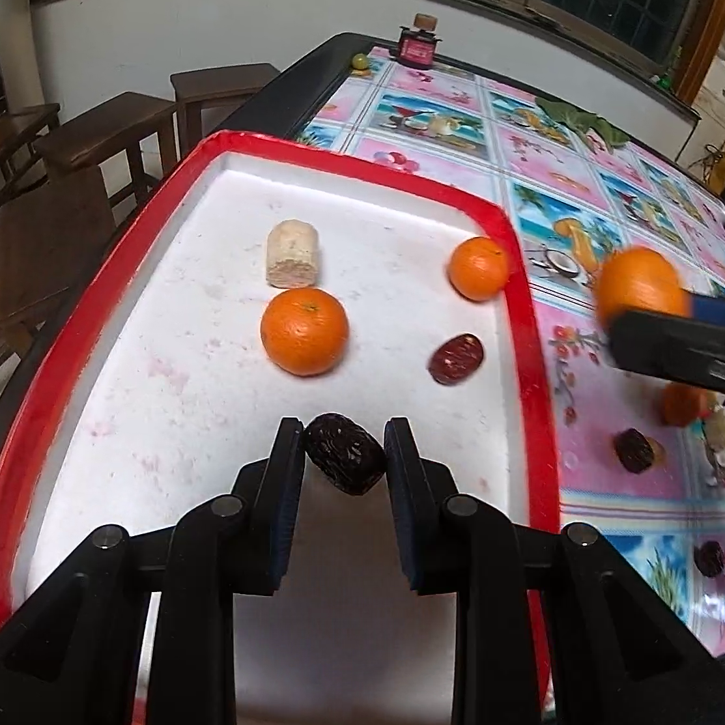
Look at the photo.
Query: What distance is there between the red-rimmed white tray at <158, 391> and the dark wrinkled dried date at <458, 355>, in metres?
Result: Measured in 3D, the distance from the red-rimmed white tray at <158, 391> to the dark wrinkled dried date at <458, 355> is 0.136 metres.
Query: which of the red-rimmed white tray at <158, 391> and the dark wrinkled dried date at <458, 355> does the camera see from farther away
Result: Of the red-rimmed white tray at <158, 391> and the dark wrinkled dried date at <458, 355>, the more distant from the viewpoint is the dark wrinkled dried date.
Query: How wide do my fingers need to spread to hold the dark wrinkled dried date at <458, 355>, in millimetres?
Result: From the image, the width of the dark wrinkled dried date at <458, 355> is estimated at 19 millimetres.
